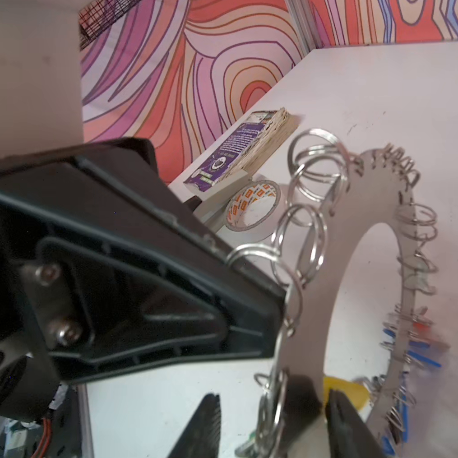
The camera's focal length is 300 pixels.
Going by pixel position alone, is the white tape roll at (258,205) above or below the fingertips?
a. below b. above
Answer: b
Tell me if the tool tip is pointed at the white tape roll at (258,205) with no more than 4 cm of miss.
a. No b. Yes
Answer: a
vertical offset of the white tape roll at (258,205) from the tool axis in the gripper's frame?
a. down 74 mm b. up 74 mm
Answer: a
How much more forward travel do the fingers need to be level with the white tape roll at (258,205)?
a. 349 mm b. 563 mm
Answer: a
